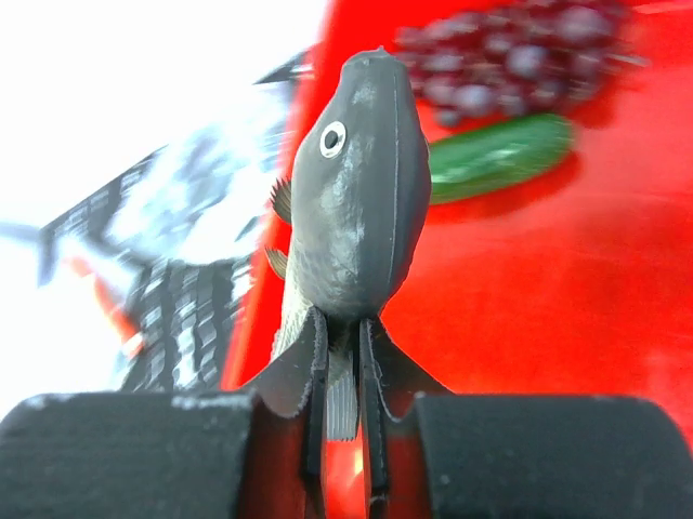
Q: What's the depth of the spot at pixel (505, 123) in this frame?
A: About 0.284 m
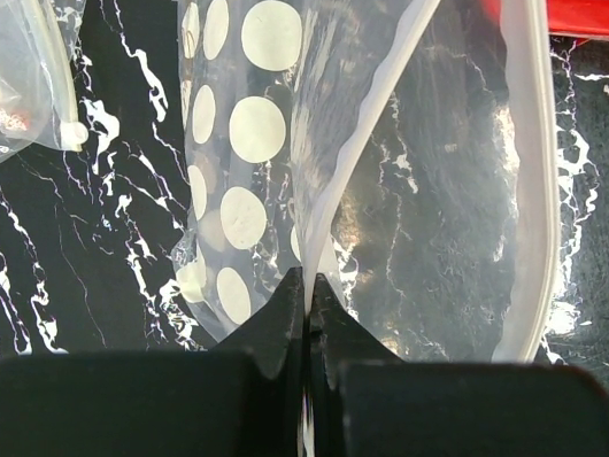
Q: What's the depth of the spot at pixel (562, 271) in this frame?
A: About 0.276 m
